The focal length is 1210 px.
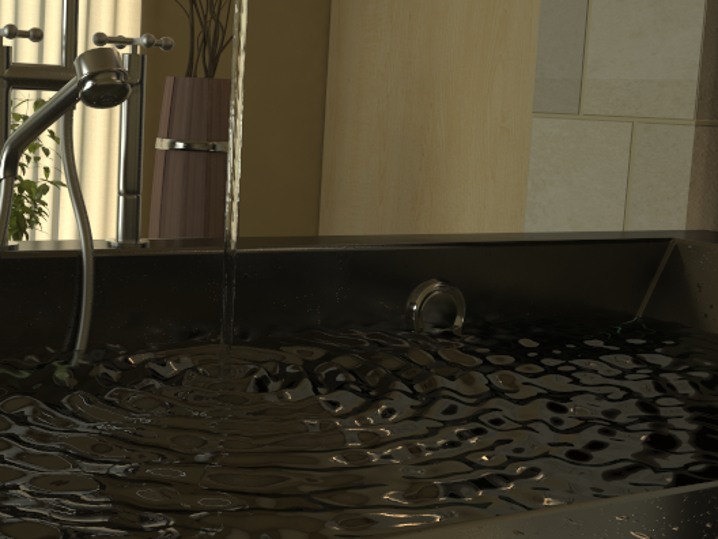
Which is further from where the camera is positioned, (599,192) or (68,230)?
(68,230)

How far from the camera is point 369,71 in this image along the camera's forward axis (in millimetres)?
3871

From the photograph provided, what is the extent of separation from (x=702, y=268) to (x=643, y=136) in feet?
2.42

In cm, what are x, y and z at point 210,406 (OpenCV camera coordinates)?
(-14, 13, 114)

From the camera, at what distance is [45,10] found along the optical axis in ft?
11.3

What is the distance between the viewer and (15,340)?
1321 millimetres

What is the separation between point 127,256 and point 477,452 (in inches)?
20.6

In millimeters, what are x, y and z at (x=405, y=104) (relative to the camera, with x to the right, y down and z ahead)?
(141, -505, 3711)

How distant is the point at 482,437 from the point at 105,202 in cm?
273

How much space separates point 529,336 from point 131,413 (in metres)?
0.67

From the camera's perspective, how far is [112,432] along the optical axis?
3.40 ft

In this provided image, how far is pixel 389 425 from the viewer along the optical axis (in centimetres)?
111

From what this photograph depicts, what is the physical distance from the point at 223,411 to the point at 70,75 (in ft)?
1.51

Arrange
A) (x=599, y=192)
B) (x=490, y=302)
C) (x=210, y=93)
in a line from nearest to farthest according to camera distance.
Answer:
(x=490, y=302)
(x=599, y=192)
(x=210, y=93)

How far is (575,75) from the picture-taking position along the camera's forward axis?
2.65m

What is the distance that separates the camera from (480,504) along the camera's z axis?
936 millimetres

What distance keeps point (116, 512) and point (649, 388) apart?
0.71m

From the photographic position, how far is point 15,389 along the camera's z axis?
3.78 feet

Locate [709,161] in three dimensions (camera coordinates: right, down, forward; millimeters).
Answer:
(678, -211, 2427)

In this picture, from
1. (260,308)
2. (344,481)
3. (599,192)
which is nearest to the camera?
(344,481)

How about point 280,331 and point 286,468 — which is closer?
point 286,468

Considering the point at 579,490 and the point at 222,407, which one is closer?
the point at 579,490

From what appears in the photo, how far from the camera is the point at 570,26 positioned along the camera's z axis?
8.72ft
